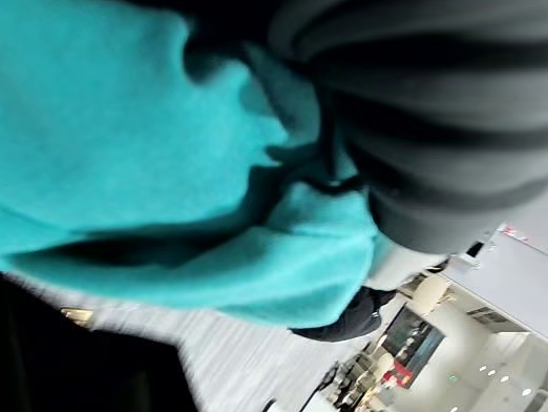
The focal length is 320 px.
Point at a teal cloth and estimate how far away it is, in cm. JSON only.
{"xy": [68, 123], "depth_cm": 7.2}
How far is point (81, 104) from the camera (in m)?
0.072
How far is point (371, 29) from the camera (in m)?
0.067
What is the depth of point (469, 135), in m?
0.070
